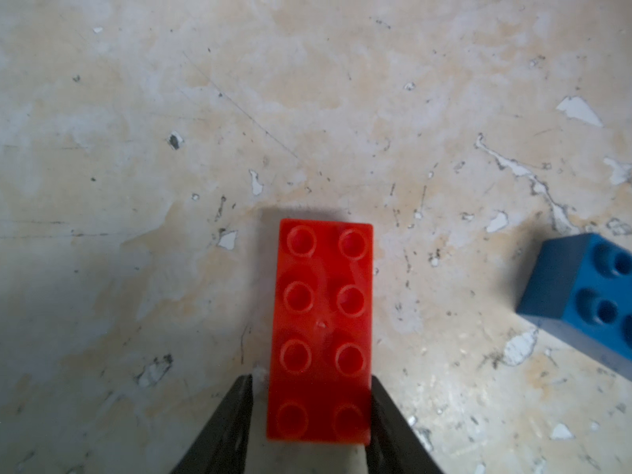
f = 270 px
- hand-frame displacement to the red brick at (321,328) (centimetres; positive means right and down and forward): [0.3, -2.7, 0.0]
